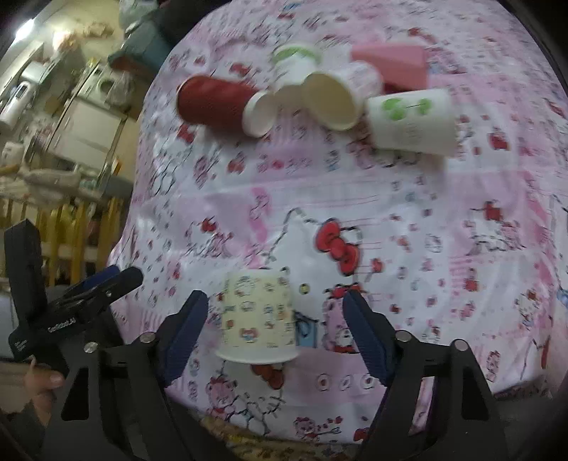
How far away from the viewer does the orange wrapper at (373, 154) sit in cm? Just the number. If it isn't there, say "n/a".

n/a

Which is further into the scene, the spot at (301, 159) or the spot at (338, 280)?

spot at (301, 159)

If I'm looking through this camera, how far away is the spot at (338, 379) in cm? Just the number.

16.1

pink Hello Kitty cloth visible? Return a boolean.

True

